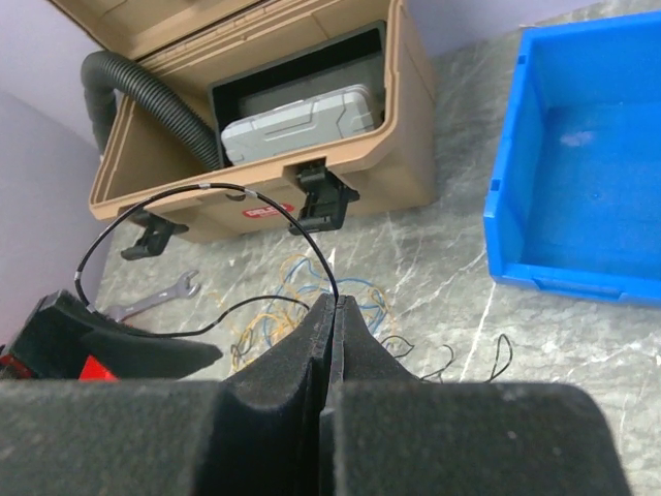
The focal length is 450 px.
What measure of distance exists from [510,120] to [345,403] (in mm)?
423

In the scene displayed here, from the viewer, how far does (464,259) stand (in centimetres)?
49.6

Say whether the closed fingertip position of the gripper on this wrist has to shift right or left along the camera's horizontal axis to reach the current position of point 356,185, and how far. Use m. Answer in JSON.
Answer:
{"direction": "right", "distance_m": 0.026}

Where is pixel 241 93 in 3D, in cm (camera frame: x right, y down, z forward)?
(-12.7, -22.2, 64.9)

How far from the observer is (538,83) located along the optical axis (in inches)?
18.03

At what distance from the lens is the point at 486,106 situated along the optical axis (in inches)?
21.71

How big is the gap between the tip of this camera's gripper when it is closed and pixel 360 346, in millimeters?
54

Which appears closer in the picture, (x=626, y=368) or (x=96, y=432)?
(x=96, y=432)

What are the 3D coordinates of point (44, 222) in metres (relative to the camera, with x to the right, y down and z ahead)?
(-0.510, -0.046, 0.823)

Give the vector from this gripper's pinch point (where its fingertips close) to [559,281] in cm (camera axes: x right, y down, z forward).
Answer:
(20.2, 1.2, 23.8)

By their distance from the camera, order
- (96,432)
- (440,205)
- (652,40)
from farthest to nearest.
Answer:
(440,205)
(652,40)
(96,432)

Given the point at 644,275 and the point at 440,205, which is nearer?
the point at 644,275

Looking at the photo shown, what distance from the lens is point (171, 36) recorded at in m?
0.637

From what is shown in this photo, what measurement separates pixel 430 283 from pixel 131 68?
19.38 inches

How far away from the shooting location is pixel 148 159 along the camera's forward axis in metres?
0.677

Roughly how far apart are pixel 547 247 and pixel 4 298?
2.676ft

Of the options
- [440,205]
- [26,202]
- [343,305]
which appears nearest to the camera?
[343,305]

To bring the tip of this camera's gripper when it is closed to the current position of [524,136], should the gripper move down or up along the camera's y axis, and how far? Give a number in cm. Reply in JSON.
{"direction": "up", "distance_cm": 12.7}

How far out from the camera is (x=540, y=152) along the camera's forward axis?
48.8 cm

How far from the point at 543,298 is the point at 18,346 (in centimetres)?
43.4

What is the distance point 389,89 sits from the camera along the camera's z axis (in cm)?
40.5

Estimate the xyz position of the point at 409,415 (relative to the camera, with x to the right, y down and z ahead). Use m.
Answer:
(0.006, 0.012, 0.031)

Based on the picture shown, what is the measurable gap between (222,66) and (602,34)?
466 mm

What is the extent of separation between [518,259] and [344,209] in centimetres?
18.9

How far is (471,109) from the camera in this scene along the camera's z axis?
0.563m

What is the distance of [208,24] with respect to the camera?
1.973 feet

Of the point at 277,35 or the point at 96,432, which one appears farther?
the point at 277,35
